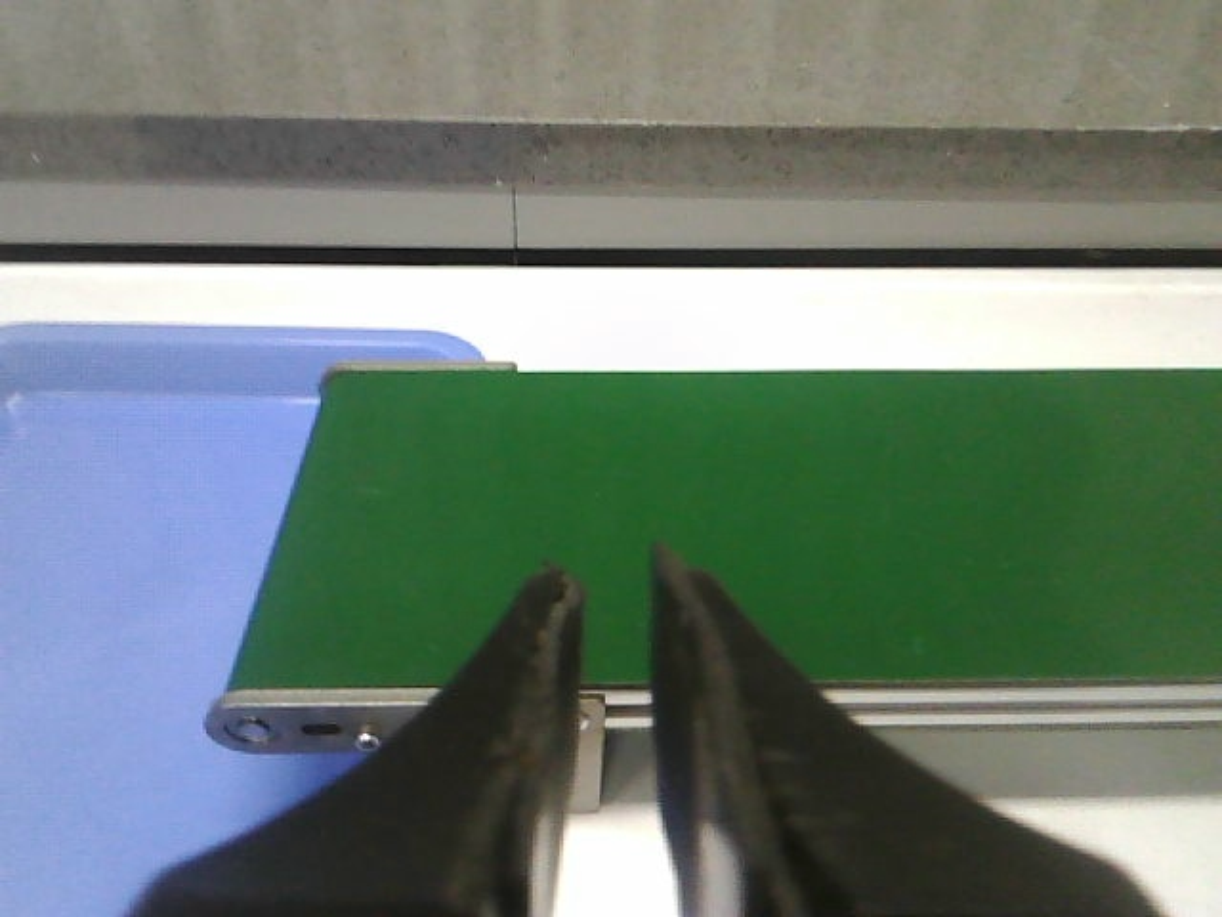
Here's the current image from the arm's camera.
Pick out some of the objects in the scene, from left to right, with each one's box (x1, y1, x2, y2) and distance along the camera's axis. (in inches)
1. blue plastic tray: [0, 325, 479, 917]; 16.7 in
2. green board: [229, 371, 1222, 690]; 12.8 in

